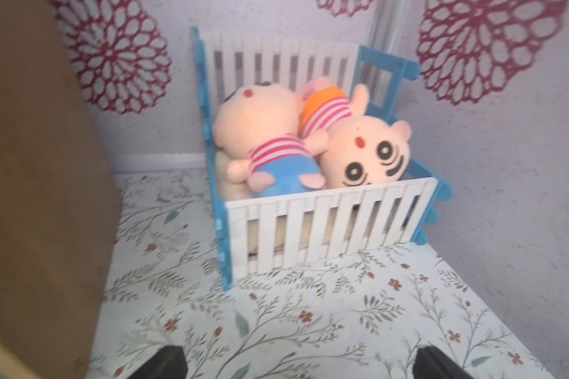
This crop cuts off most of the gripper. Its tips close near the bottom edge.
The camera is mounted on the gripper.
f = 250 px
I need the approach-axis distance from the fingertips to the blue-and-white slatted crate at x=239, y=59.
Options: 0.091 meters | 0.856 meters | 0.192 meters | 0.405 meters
0.405 meters
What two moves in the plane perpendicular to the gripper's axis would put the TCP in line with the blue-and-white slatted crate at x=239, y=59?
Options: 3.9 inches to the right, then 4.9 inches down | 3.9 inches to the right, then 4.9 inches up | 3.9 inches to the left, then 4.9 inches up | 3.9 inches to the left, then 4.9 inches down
3.9 inches to the left, then 4.9 inches up
